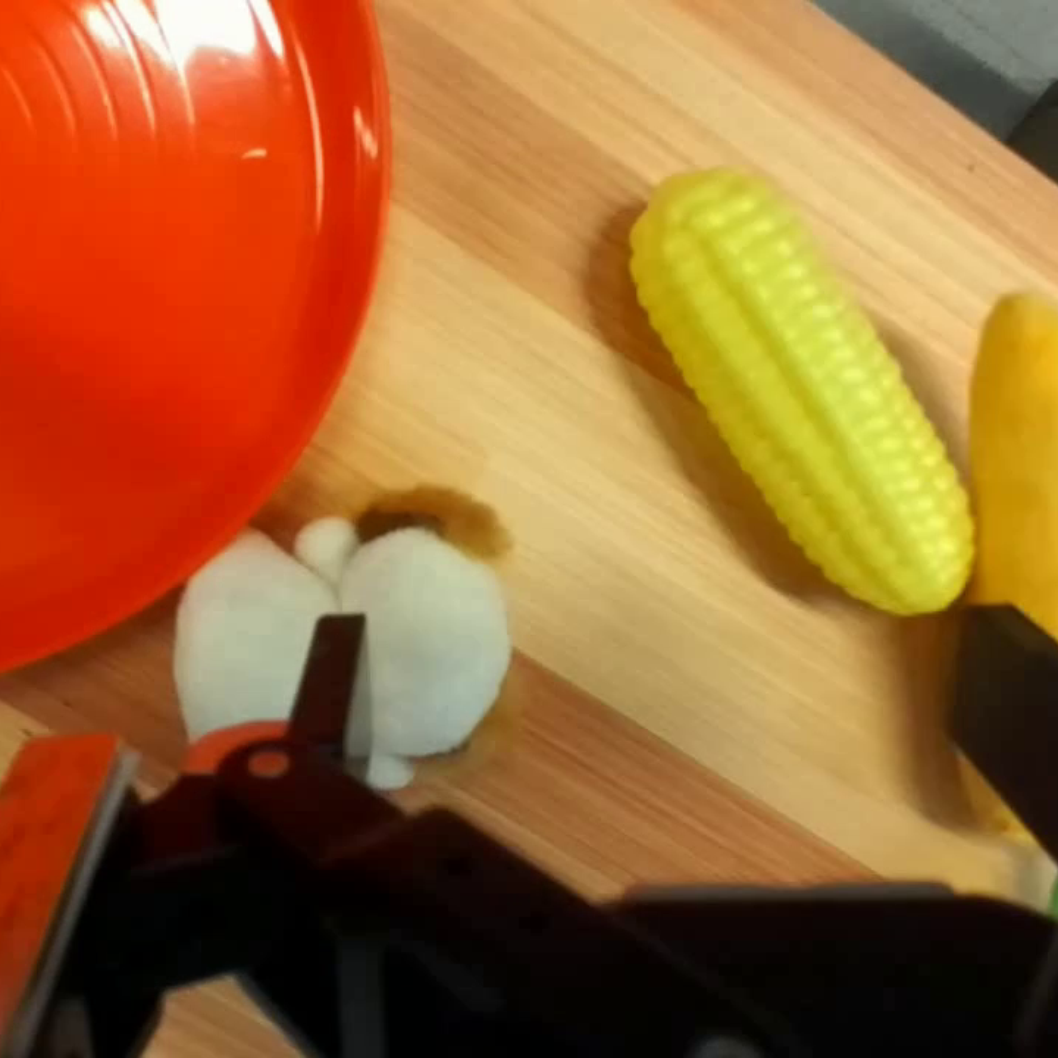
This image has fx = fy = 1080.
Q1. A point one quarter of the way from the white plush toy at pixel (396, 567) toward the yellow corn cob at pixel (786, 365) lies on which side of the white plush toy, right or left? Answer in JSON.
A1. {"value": "right"}

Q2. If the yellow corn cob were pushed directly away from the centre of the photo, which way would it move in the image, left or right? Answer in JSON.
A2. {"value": "right"}

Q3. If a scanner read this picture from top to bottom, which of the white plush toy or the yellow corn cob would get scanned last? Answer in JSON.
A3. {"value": "the white plush toy"}

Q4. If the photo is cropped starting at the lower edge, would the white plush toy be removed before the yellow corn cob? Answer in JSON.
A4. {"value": "yes"}

